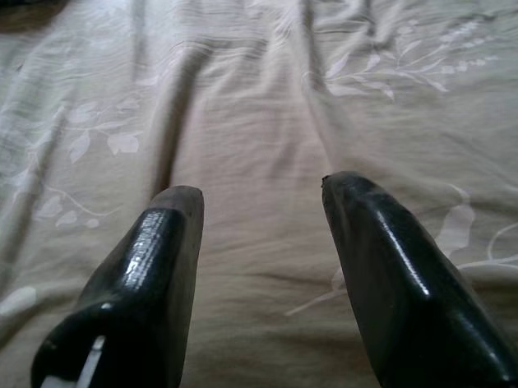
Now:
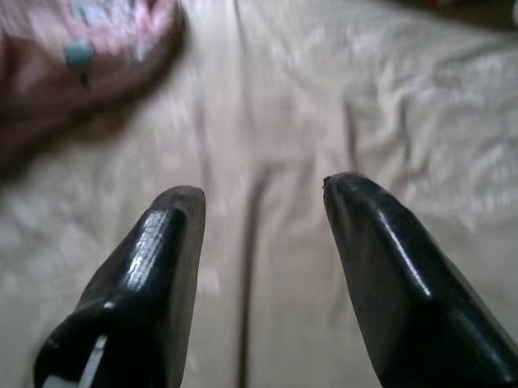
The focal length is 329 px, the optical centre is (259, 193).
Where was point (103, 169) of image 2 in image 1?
[17, 53]
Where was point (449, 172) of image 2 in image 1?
[417, 43]
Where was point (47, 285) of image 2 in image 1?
out of view
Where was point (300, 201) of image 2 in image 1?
[245, 71]
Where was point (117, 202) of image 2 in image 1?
[28, 81]
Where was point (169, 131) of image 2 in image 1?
[103, 19]
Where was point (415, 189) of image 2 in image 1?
[378, 58]
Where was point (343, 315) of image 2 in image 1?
[286, 169]
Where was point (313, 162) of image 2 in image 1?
[263, 39]
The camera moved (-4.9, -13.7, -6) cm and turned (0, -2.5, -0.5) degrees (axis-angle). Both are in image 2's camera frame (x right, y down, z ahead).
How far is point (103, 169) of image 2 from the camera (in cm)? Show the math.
Match in image 1: (17, 53)
Lens distortion: small
With the camera's turn undone = (17, 53) rotated by (0, 2.5, 0.5) degrees = (40, 55)
Parallax in y = 55 - 169 = -114 px
Pixels from centre = 55 - 193 = -138 px
Depth = (focal length × move down - pixels from centre × move ahead) / parallax = (329 × (-13.7) - (-138) × (-6)) / (-114) = (-4507.3 - 828) / (-114) = -5335.3 / (-114) = 46.8 cm
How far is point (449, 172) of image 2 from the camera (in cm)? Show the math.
Match in image 1: (417, 43)
Lens distortion: small
With the camera's turn undone = (417, 43) rotated by (0, 2.5, 0.5) degrees = (436, 41)
Parallax in y = 41 - 172 = -131 px
Pixels from centre = 41 - 193 = -152 px
Depth = (focal length × move down - pixels from centre × move ahead) / parallax = (329 × (-13.7) - (-152) × (-6)) / (-131) = (-4507.3 - 912) / (-131) = -5419.3 / (-131) = 41.4 cm
